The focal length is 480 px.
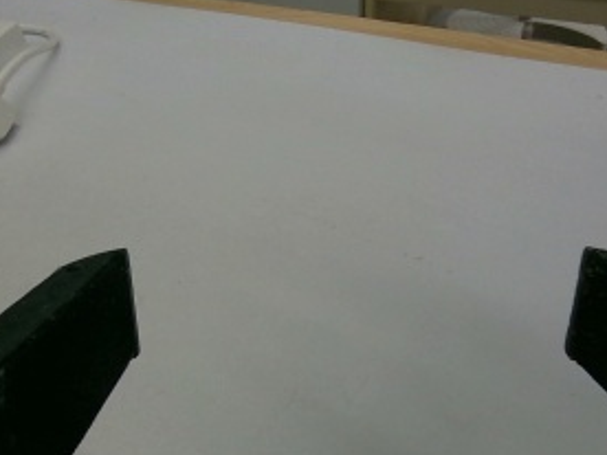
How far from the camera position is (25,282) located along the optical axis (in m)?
0.208

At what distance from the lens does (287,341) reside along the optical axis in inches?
6.95

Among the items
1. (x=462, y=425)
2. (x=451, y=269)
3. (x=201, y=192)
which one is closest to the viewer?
(x=462, y=425)

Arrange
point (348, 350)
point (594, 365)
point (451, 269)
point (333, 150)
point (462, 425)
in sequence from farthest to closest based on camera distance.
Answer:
point (333, 150) > point (451, 269) > point (348, 350) > point (462, 425) > point (594, 365)

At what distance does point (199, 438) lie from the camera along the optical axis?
151 millimetres

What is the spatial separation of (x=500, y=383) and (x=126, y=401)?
4.98 inches

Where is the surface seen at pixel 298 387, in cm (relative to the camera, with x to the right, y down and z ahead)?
(-0.2, 5.5, 16.2)

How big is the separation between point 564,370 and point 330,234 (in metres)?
0.107

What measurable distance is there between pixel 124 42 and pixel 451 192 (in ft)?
1.085

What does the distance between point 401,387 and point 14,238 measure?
0.630ft

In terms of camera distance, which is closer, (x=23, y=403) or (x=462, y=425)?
(x=23, y=403)

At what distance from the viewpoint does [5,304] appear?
0.198 metres

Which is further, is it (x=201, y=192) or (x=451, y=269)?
(x=201, y=192)

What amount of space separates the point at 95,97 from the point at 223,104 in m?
0.097

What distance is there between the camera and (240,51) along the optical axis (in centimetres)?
39.2

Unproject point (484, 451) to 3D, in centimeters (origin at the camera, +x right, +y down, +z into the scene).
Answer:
(5.5, 6.8, 14.2)

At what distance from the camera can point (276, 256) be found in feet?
0.694

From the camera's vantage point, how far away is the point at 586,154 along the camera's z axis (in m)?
0.256

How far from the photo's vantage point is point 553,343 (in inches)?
6.66

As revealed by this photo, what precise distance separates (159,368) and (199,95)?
220 mm

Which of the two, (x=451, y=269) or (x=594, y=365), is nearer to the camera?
(x=594, y=365)

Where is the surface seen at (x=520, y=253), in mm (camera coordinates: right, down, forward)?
(93, 11, 204)

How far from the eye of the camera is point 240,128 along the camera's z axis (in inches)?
11.74
